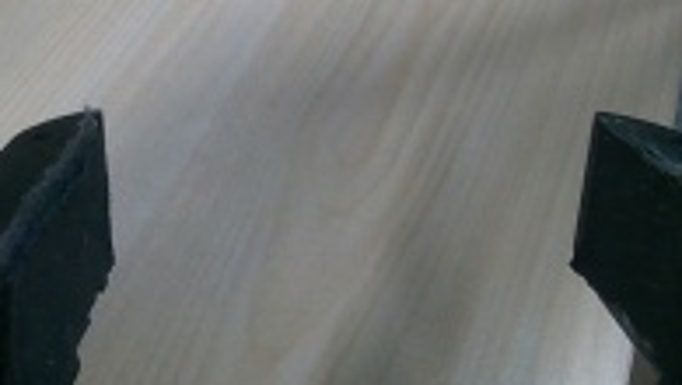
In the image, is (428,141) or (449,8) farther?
(449,8)

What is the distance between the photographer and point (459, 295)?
169mm

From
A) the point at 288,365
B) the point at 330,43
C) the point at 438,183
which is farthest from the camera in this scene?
the point at 330,43

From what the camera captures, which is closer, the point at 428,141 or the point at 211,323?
the point at 211,323

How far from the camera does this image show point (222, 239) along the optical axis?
0.561 feet

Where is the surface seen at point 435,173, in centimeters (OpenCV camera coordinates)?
(2.2, -0.5, 18.5)

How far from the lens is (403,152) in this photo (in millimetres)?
187

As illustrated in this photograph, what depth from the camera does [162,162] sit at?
180mm

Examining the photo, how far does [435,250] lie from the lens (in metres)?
0.174

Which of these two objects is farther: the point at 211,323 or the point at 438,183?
the point at 438,183

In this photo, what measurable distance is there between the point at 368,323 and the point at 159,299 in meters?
0.045

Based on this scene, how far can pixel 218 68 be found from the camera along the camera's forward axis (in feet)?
0.644

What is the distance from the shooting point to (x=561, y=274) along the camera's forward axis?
0.174 meters

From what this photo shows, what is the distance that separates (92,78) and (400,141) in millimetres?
81

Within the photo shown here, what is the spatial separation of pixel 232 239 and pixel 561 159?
0.270 feet

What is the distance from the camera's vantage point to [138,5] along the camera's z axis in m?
0.205

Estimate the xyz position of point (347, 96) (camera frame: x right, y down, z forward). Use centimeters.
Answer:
(0.2, -2.5, 19.5)

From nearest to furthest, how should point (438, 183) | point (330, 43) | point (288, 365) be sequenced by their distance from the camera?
point (288, 365) → point (438, 183) → point (330, 43)

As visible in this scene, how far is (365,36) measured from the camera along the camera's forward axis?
0.206 meters

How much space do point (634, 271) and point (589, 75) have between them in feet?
0.407

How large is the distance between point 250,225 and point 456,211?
0.048 meters

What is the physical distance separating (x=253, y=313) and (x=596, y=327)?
0.238 feet

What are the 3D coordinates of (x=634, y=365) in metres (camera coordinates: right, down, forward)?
(0.060, 0.035, 0.166)
